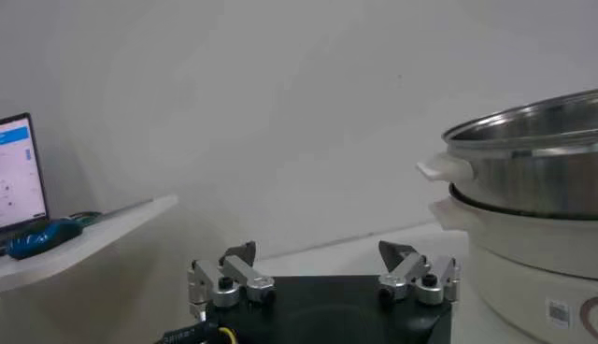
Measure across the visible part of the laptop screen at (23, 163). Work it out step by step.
True span ≈ 24.1 cm
Edges: (23, 113), (23, 222)
Span in the image = 222 - 113 = 109 px
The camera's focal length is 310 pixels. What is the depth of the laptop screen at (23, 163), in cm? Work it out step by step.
Depth = focal length × true span / span in the image = 310 × 24.1 / 109 = 68.5 cm
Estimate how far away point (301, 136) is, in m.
0.683
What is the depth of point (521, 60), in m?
0.609
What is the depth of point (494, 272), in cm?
33.7
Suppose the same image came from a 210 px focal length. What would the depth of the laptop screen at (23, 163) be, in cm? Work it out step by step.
Depth = focal length × true span / span in the image = 210 × 24.1 / 109 = 46.4 cm
